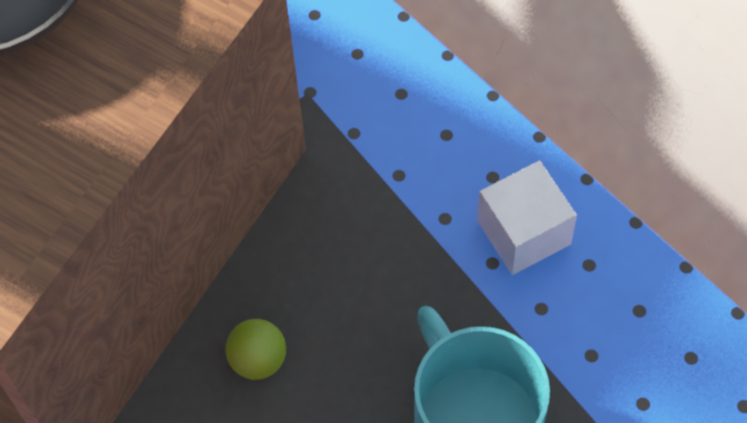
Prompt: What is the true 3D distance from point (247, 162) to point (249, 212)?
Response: around 0.067 m

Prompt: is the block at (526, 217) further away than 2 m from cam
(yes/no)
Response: no

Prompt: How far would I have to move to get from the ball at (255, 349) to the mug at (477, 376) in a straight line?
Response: around 0.161 m

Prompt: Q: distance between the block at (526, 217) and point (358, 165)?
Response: around 0.149 m

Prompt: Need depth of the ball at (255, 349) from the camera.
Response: around 1.156 m

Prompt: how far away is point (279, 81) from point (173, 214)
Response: around 0.128 m

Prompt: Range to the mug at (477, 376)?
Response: around 1.182 m

